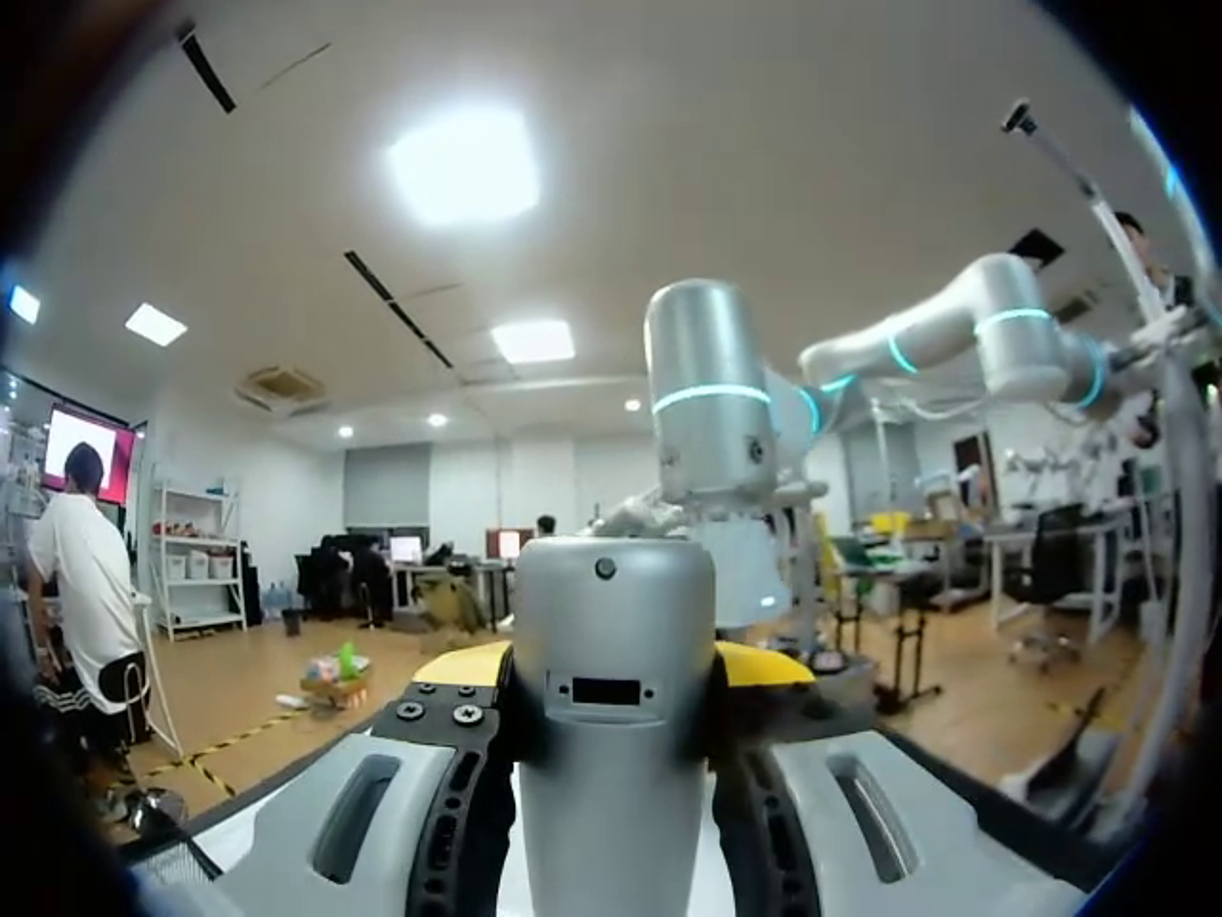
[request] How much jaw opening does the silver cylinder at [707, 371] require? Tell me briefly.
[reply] The span of the silver cylinder at [707, 371] from edge to edge is 92 mm.
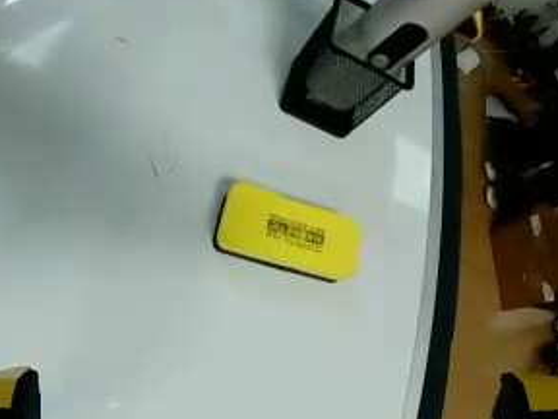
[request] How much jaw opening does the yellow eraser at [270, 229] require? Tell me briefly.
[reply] The span of the yellow eraser at [270, 229] from edge to edge is 52 mm.
